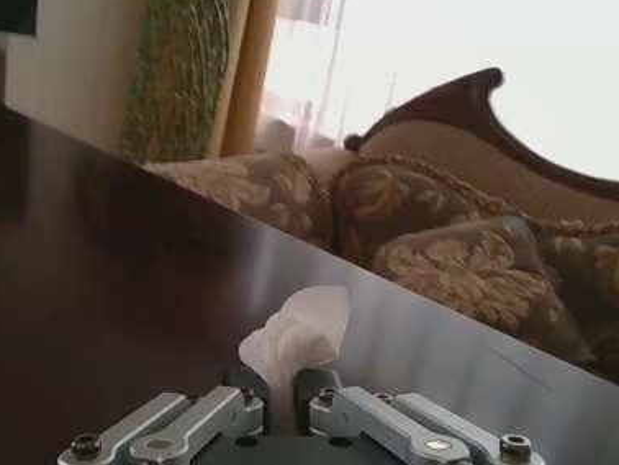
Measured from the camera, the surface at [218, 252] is 40 cm away.
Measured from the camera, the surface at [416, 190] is 144 cm away.
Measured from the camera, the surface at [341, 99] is 247 cm away.
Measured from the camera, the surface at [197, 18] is 195 cm away.
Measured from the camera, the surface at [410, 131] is 166 cm away.
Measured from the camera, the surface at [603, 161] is 200 cm away.
